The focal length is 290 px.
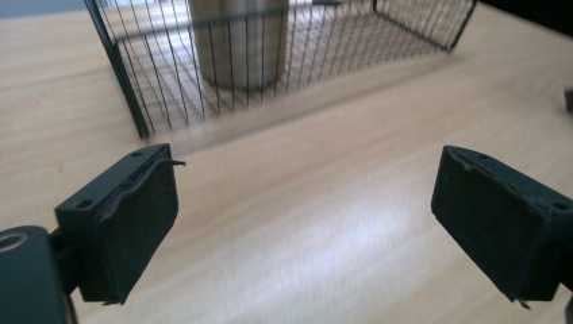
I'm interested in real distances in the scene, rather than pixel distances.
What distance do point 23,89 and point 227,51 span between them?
19.0 centimetres

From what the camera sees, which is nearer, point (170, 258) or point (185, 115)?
point (170, 258)

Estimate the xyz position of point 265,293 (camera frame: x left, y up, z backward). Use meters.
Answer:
(0.011, -0.069, -0.153)

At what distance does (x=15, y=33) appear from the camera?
0.332m

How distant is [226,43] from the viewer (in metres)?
0.245

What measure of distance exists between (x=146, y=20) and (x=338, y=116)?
0.284 m

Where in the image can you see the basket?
[135, 101]

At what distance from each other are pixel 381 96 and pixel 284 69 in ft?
0.319

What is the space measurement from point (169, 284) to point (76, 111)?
183 mm

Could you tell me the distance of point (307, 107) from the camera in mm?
261

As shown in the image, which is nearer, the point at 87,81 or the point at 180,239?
the point at 180,239

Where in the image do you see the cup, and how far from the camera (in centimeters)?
(241, 41), 24.4 centimeters

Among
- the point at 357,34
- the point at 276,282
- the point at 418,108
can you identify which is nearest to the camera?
the point at 276,282

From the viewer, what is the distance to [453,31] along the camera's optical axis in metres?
0.381

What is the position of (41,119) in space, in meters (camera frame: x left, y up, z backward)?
(0.200, 0.035, -0.237)

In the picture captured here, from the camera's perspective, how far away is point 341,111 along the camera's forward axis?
259 mm

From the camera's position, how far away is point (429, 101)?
0.276 metres

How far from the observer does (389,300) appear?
0.502ft

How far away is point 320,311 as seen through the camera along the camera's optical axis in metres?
0.148
